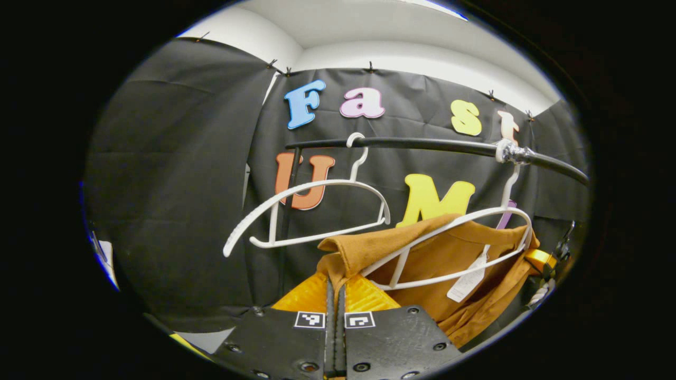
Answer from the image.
From where the picture was taken, pixel (244, 293) is about 75.2 centimeters away.
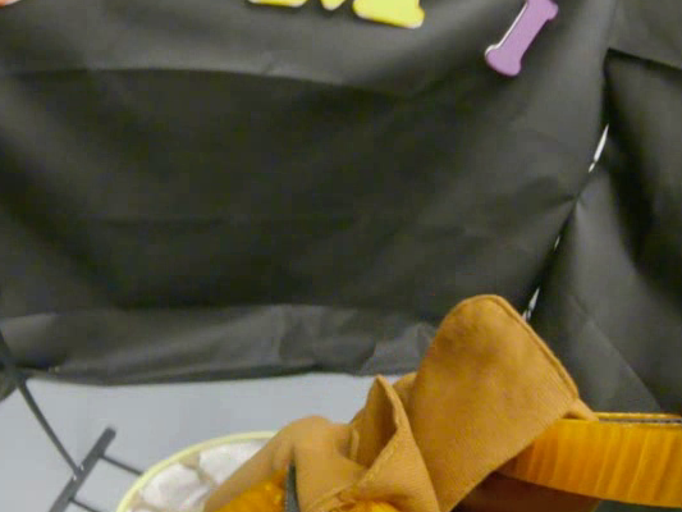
From where the picture was taken, pixel (361, 307) is about 106.2 centimeters away.
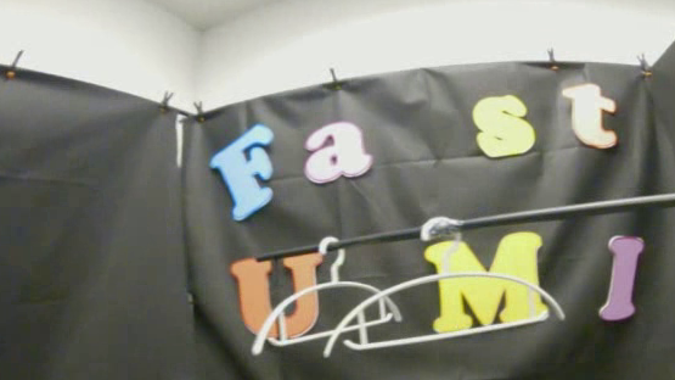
From where the picture was taken, pixel (572, 101) is about 102.3 centimeters away.
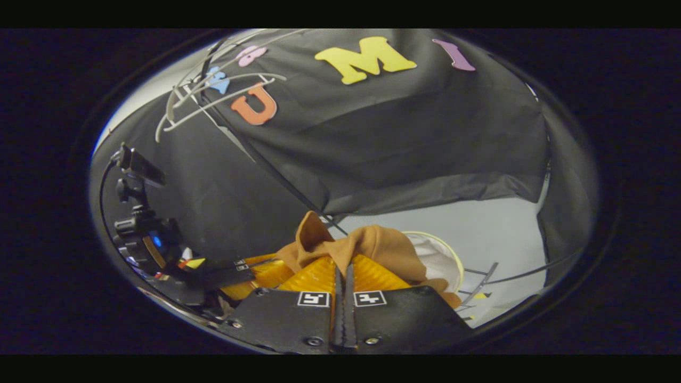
From where the picture was taken, pixel (261, 97) is about 65.9 centimeters away.
